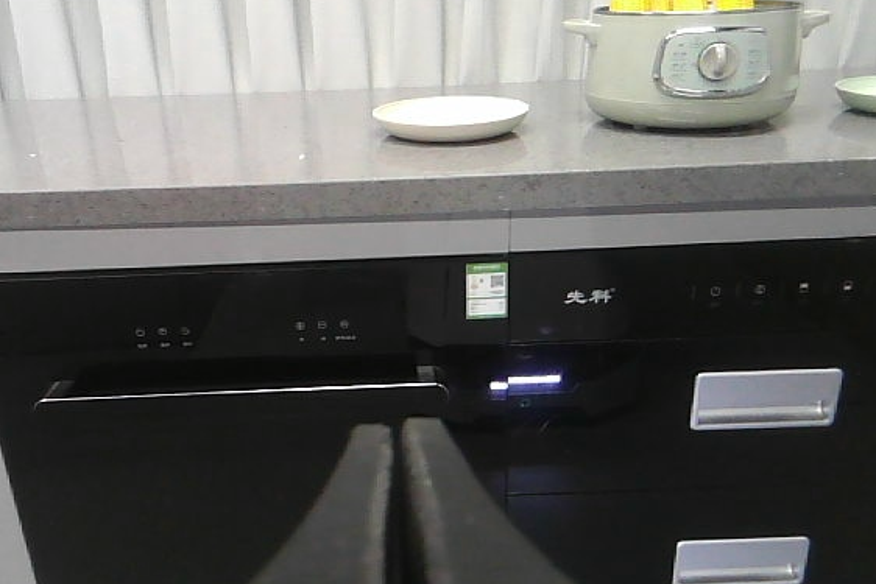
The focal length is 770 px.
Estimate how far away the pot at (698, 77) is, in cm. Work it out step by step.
Actual size ≈ 12.2 cm
Edge pixels: (696, 13), (701, 126)
Size in pixels = √((701 − 696)² + (126 − 13)²) = 113 px
Distance from the camera = focal length × actual size / size in pixels = 770 × 12.2 / 113 = 83.1 cm
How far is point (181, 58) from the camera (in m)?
1.347
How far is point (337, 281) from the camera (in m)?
0.826
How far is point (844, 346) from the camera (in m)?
0.858
